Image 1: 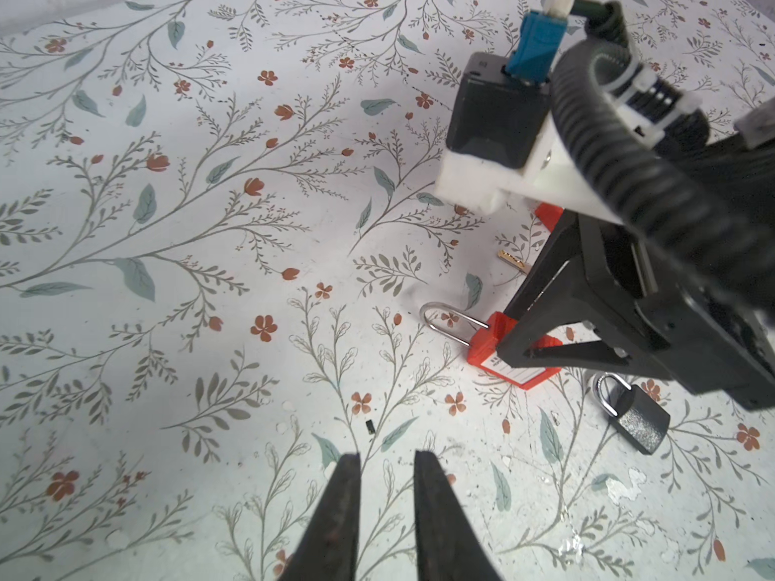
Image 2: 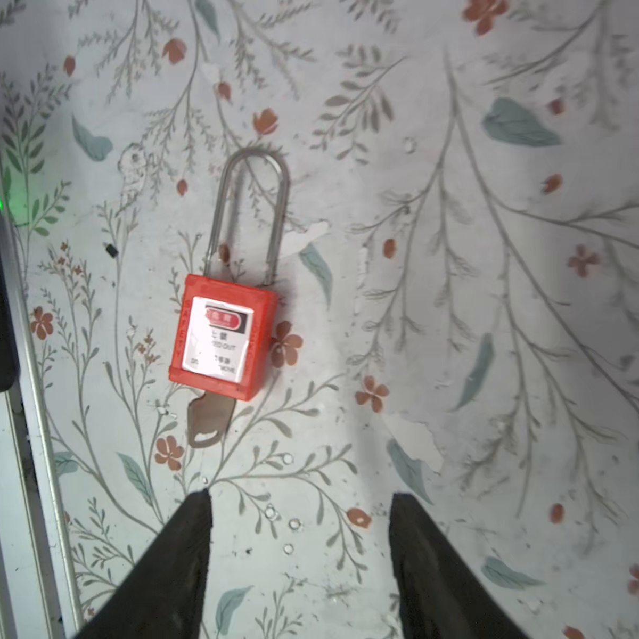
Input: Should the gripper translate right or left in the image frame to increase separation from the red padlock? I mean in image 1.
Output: Left.
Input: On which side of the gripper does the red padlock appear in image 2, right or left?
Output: Left.
